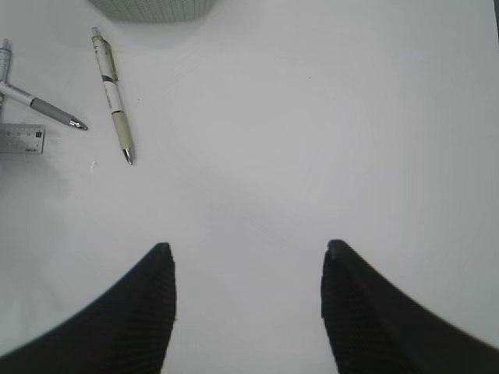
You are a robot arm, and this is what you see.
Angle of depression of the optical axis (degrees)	84
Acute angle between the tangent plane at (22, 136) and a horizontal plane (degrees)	0
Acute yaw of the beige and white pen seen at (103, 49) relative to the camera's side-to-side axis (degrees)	74
